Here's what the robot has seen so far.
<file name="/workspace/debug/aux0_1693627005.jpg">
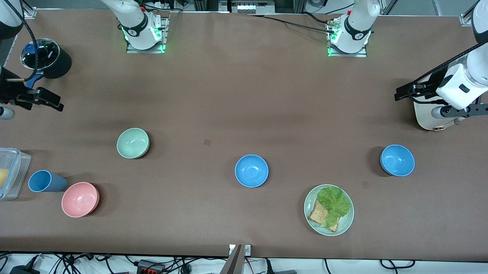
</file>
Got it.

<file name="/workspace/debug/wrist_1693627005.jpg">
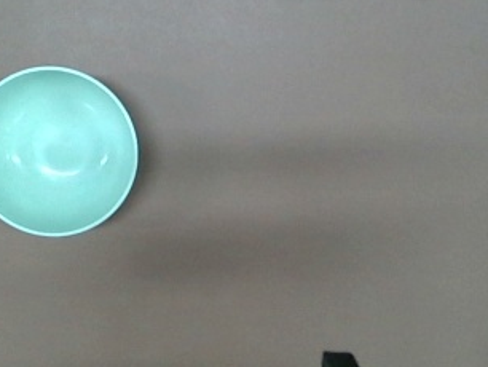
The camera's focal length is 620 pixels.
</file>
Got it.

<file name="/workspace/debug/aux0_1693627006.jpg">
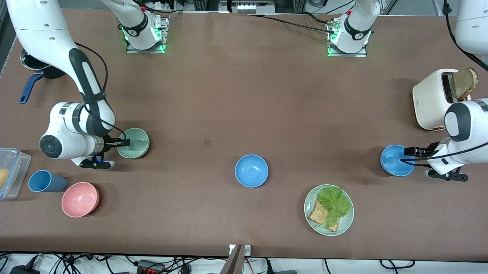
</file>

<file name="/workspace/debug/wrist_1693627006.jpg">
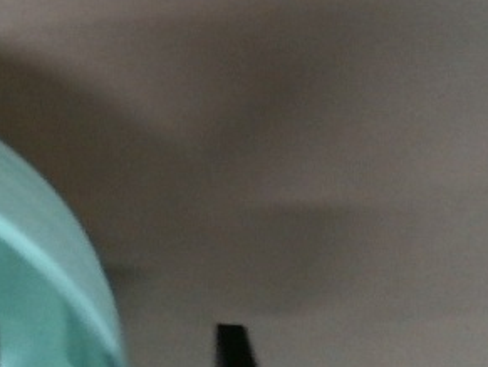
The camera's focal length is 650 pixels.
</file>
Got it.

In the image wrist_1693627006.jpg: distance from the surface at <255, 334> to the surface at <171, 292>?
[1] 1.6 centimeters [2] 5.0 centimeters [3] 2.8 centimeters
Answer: [3] 2.8 centimeters
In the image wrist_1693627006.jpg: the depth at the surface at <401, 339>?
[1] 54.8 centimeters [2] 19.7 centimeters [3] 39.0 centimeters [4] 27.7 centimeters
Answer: [2] 19.7 centimeters
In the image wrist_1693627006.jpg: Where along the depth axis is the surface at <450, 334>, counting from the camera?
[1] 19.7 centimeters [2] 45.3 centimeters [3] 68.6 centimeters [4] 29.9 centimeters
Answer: [1] 19.7 centimeters
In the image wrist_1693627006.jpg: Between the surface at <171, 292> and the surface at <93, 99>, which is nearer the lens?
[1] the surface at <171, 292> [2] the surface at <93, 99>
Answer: [2] the surface at <93, 99>
